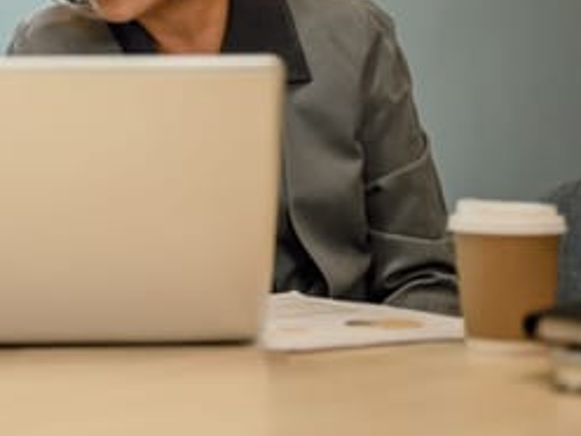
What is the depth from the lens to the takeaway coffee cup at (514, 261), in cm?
180.3
